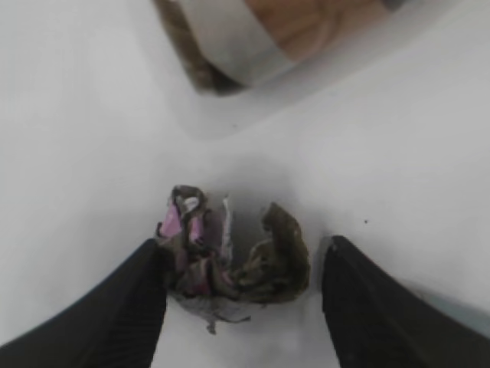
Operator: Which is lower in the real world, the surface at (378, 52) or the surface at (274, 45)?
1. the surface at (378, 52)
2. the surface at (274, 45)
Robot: 1
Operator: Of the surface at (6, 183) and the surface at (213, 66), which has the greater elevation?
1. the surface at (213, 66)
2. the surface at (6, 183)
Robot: 1
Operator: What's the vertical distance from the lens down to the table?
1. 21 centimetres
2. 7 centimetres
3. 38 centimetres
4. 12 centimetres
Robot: 4
